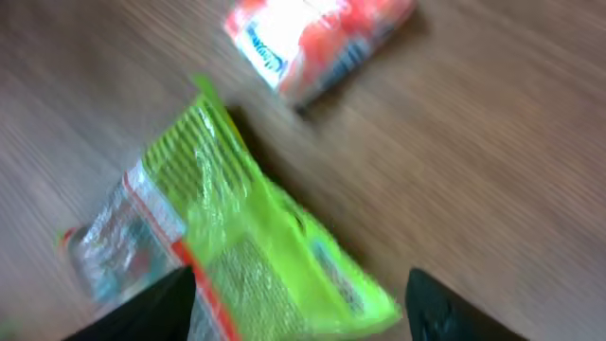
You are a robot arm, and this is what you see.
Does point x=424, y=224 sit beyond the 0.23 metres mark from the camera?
no
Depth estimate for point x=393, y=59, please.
about 0.145 metres
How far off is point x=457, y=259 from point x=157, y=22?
about 0.210 metres
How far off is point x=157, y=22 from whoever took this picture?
about 0.185 metres
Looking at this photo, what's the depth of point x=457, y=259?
about 0.138 metres
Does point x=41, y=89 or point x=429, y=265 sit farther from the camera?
point x=41, y=89
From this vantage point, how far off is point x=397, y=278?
about 0.147 metres
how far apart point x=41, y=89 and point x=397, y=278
about 0.266 metres
